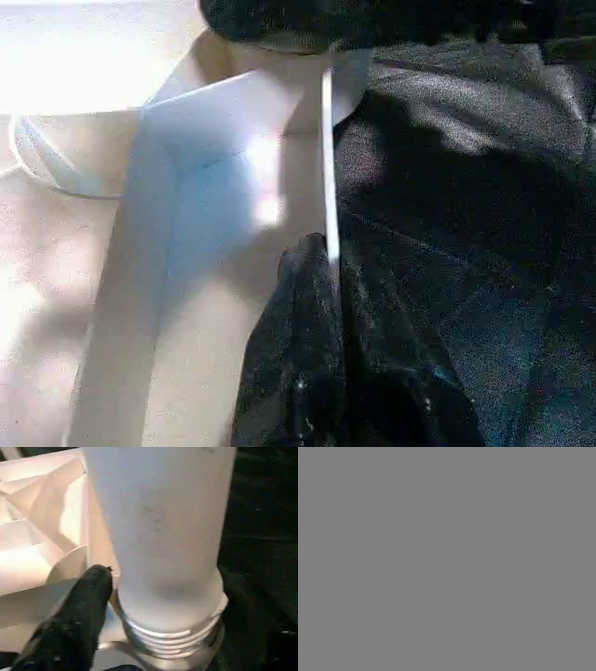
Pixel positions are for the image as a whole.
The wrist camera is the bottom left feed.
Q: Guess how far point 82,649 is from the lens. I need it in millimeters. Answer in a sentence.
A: Along the camera's viewing axis, point 82,649 is 62 millimeters out.
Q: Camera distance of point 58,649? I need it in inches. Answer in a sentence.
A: The distance between the lens and point 58,649 is 2.2 inches.
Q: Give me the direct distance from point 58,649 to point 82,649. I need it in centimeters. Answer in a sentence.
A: The actual distance between point 58,649 and point 82,649 is close to 0.9 centimeters.
